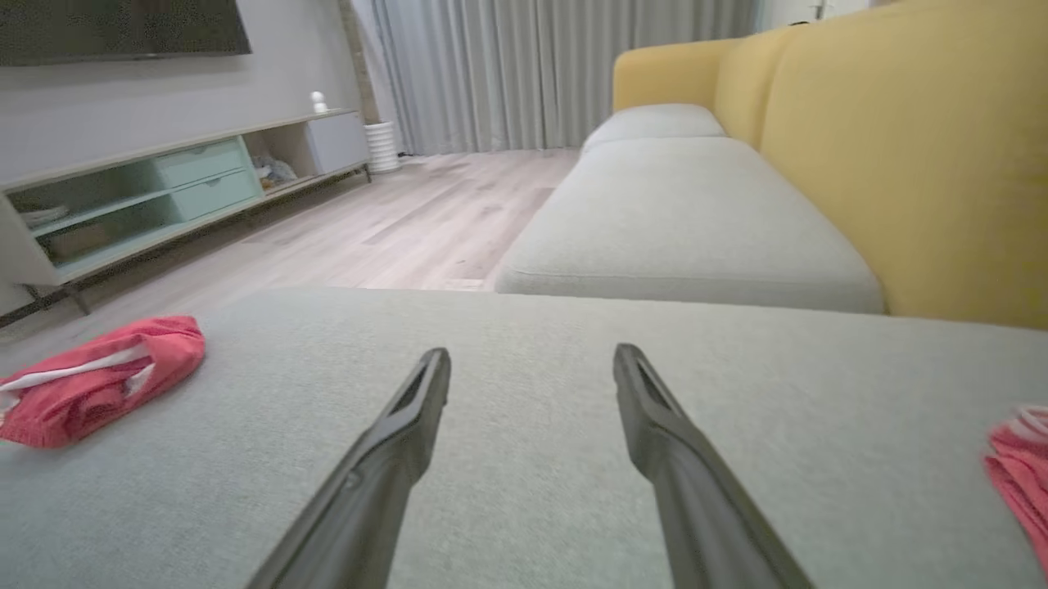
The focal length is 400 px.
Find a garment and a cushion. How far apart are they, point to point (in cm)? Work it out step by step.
Garment: pixel (99, 376), depth ≈ 33.9 cm
Cushion: pixel (532, 458), depth ≈ 26.2 cm
Offset in the image plane ≈ 38.1 cm
Depth offset = 33.9 - 26.2 = 7.7 cm
Distance = √(offset in the image plane² + depth offset²) = √(38.1² + 7.7²) = 38.9 cm
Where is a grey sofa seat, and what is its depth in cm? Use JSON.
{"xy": [688, 221], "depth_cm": 65.5}
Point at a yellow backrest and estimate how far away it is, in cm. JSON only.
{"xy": [901, 164], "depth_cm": 54.5}
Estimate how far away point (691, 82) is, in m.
2.341
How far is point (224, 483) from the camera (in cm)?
27.7
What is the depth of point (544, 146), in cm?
355.4
